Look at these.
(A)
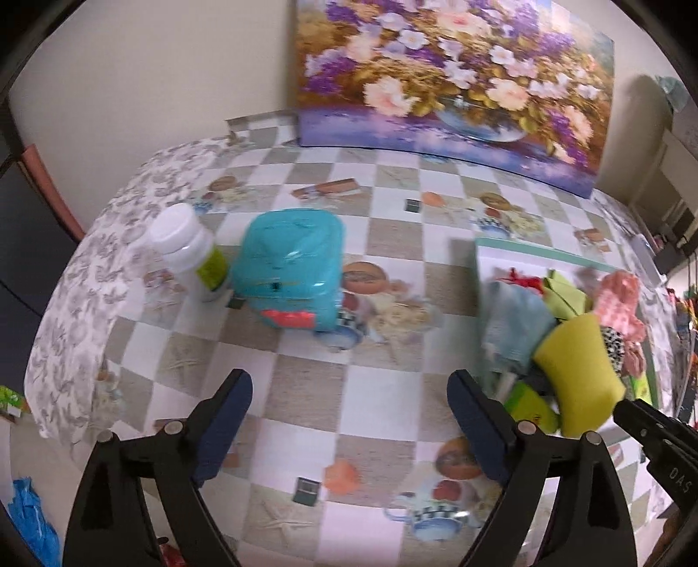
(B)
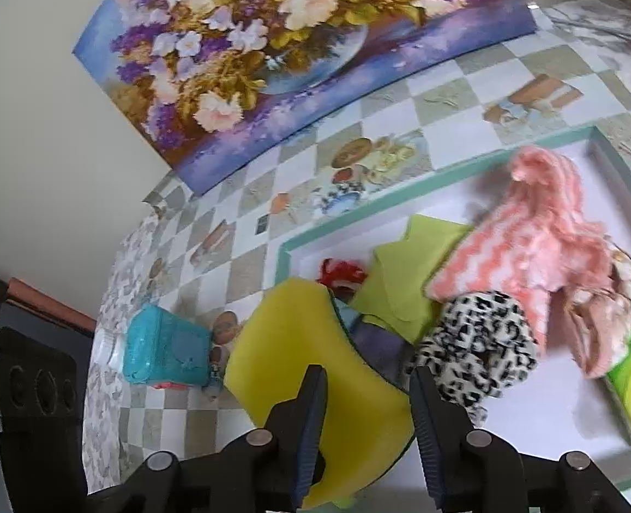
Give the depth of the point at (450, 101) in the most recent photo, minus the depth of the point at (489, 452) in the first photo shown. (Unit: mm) 233
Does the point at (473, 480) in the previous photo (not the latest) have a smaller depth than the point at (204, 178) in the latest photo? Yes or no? Yes.
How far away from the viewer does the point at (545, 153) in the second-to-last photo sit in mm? 329
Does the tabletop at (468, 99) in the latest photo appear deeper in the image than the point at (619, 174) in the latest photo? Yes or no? Yes.
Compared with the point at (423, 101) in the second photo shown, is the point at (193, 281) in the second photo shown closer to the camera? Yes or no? No.
